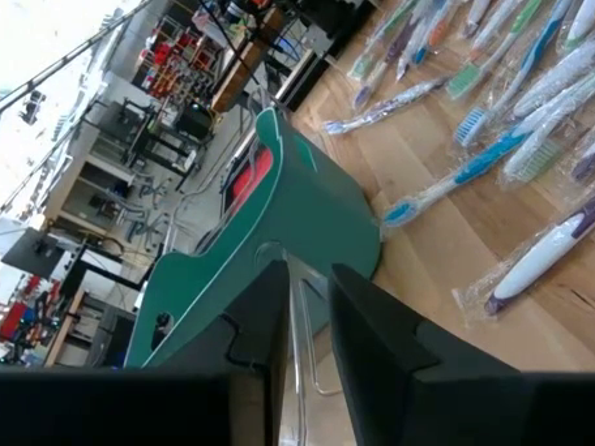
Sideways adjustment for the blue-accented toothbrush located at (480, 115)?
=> 0.144 m right
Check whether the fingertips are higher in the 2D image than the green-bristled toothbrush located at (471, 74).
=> No
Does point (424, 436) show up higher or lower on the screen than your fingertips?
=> Lower
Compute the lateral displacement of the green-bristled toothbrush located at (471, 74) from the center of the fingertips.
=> 0.157 m right
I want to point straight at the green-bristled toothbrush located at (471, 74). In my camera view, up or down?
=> Up
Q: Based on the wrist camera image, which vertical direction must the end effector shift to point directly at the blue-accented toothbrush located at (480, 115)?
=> Up
